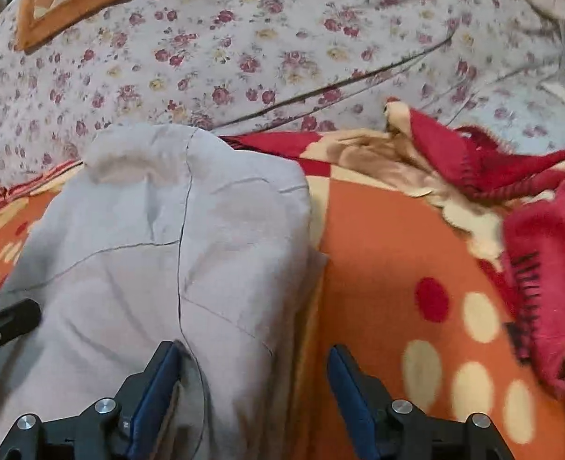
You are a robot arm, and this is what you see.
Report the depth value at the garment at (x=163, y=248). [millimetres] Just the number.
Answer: 135
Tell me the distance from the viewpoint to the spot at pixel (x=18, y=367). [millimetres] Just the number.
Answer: 99
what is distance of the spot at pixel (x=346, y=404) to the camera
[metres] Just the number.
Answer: 0.083
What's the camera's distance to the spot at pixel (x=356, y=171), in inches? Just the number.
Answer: 11.7
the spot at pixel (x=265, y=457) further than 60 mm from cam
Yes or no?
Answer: Yes.
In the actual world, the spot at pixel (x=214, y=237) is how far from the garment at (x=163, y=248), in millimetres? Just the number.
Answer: 29
